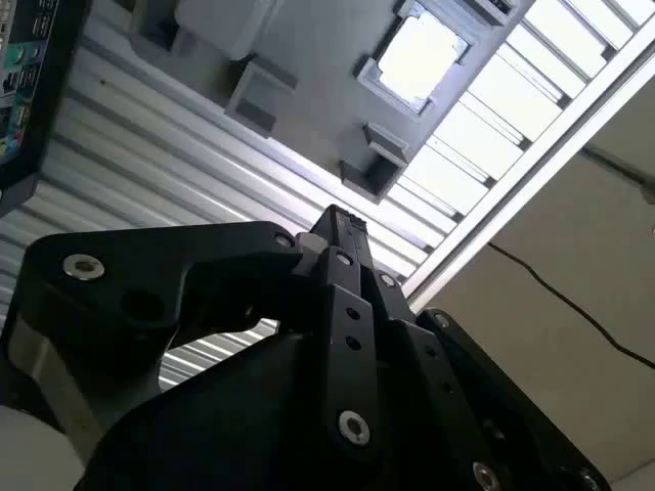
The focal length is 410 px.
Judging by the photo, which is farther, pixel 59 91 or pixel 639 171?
pixel 639 171

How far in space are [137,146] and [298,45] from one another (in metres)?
0.150

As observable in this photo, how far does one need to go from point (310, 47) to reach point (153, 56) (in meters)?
0.111

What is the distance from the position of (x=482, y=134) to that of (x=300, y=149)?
14.5 centimetres

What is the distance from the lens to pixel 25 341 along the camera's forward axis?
0.070m

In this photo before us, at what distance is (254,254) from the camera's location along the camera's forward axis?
97mm

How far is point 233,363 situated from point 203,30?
0.130m

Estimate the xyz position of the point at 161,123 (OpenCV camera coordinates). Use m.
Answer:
(-0.128, -0.094, 0.311)

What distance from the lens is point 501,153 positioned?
0.328 meters

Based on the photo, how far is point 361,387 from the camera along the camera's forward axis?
0.072m

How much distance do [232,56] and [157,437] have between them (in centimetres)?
14.3

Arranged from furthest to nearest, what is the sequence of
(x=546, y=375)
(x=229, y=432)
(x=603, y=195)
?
(x=546, y=375)
(x=603, y=195)
(x=229, y=432)

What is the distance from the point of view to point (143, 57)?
28.3 centimetres

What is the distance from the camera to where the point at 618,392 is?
1.732 metres

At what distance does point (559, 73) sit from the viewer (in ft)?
0.973

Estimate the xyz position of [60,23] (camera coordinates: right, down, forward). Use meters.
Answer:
(-0.171, -0.143, 0.258)

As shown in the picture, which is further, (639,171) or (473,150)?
(639,171)

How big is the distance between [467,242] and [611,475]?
2.565 meters

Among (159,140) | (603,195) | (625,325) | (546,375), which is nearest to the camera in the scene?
(159,140)

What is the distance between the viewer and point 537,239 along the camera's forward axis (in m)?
1.278

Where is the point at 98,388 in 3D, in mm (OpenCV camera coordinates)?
(-37, 23, 65)

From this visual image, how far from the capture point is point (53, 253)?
7.0cm
